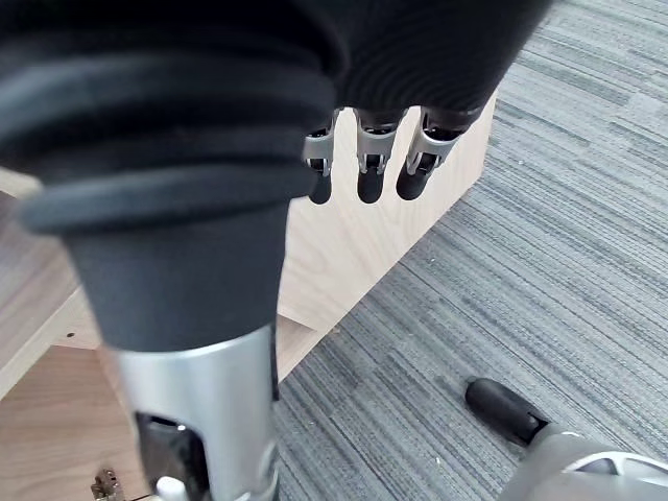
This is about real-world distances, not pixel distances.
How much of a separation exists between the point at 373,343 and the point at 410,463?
206mm

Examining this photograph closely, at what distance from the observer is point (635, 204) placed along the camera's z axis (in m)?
0.56

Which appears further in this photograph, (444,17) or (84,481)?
(84,481)

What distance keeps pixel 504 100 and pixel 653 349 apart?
0.57 meters

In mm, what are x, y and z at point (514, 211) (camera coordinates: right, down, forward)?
(371, -97, 622)

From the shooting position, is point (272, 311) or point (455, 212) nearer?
point (272, 311)

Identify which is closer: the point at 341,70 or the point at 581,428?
the point at 341,70

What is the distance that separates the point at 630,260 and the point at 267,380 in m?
0.71

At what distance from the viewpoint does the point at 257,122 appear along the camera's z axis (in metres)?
0.05

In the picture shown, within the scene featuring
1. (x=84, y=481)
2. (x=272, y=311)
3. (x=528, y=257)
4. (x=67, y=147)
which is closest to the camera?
(x=67, y=147)

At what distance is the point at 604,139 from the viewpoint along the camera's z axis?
0.62 m

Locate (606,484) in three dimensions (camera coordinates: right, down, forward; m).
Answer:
(0.201, 0.162, 0.217)

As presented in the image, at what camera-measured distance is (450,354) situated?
565mm

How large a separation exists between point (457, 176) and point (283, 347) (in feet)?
1.51

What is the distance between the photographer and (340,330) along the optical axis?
0.64 meters

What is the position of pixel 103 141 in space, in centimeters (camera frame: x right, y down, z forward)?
(-3.0, -1.6, 4.1)

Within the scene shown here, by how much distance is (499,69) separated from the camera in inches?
2.95

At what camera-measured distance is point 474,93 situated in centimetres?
8.2

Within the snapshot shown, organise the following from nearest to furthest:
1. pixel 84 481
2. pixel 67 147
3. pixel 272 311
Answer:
pixel 67 147
pixel 272 311
pixel 84 481

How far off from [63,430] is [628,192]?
1058 millimetres

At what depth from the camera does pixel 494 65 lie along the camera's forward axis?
72 mm

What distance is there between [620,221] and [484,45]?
0.70 meters

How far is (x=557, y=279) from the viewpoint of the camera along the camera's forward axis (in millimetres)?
555
